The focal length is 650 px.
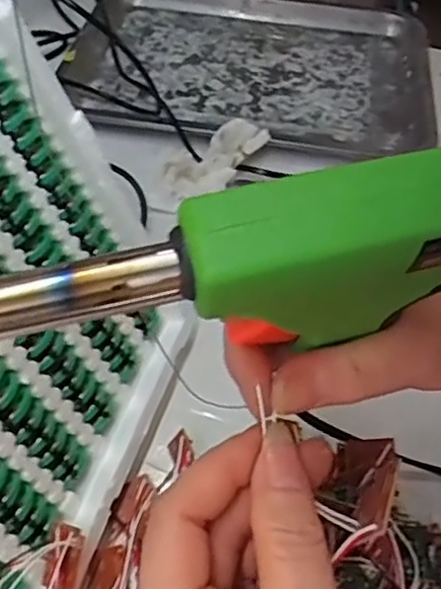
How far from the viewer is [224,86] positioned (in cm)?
62.0

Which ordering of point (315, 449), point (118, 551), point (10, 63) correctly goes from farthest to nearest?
point (118, 551), point (10, 63), point (315, 449)

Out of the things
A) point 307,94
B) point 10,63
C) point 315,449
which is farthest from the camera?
point 307,94

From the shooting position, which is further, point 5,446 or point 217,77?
point 217,77

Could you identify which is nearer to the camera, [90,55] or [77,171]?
[77,171]

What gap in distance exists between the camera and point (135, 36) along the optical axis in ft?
2.159

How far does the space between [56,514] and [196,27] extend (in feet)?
1.762

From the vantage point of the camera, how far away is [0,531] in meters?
0.289

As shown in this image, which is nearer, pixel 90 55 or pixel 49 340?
pixel 49 340

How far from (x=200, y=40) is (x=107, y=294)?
570 mm

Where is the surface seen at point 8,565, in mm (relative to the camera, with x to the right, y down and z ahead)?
(-94, 120, 291)

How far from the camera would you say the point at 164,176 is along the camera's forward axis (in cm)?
49.3

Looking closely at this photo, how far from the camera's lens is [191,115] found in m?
0.575

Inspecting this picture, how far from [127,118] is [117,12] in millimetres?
200

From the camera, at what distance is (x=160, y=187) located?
1.611 feet

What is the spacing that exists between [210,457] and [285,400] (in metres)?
0.030

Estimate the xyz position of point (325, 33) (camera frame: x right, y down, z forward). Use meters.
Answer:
(0.111, -0.278, 0.676)

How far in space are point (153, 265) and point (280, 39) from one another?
584 millimetres

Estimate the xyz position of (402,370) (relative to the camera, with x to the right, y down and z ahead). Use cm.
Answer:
(6.1, 2.5, 22.5)

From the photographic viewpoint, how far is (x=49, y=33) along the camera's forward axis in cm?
64.4

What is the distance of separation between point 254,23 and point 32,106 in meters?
0.445

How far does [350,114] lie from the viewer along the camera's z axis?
594 millimetres

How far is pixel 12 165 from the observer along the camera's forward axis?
297 millimetres
